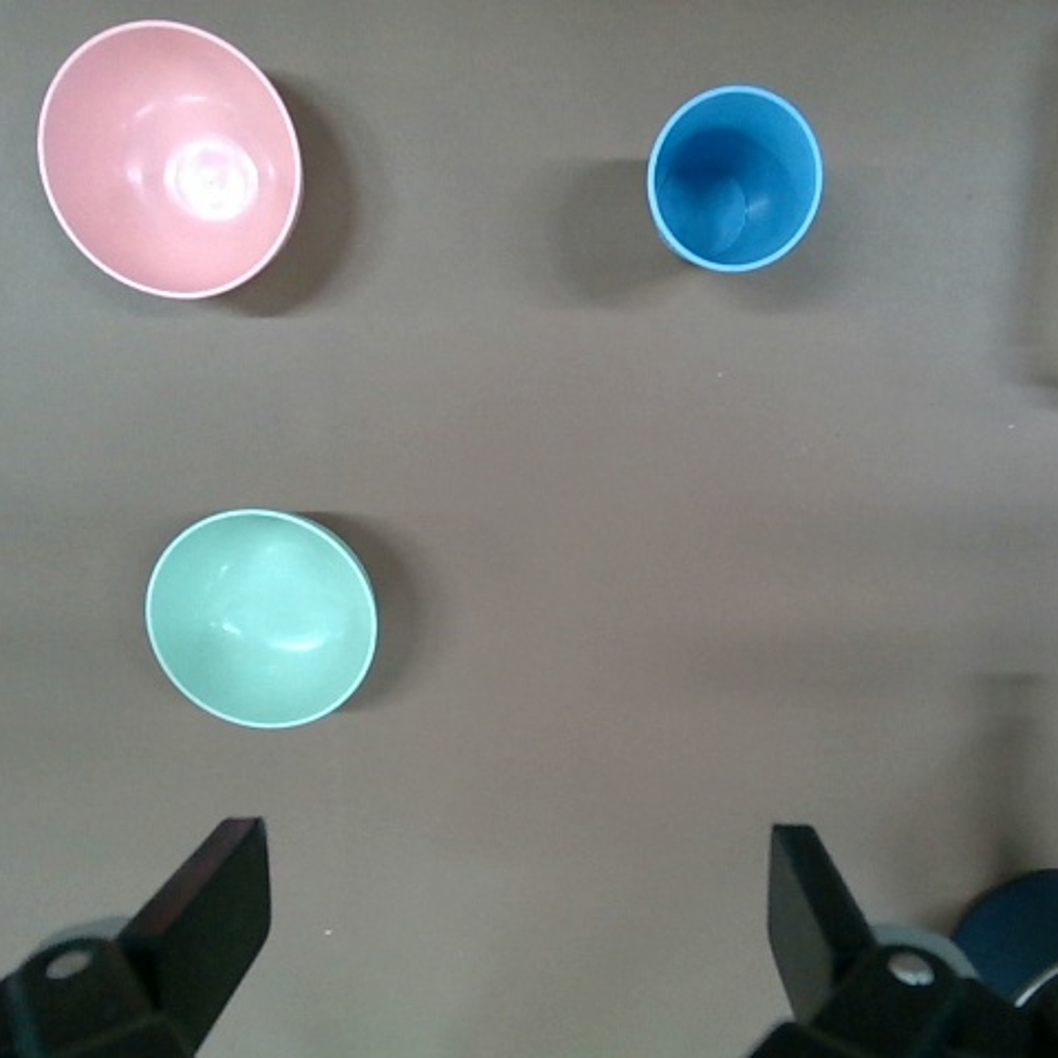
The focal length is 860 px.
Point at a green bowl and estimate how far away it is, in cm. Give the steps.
Pixel: (261, 607)
Endpoints: (146, 618), (375, 618)
Apparent size = 375 - 146 = 229 px
True size ~ 13.2 cm
Distance from the camera = focal length * true size / apparent size = 860 * 13.2 / 229 = 49.6 cm
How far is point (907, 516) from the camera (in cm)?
55.2
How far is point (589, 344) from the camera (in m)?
0.523
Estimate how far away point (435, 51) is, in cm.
48.3
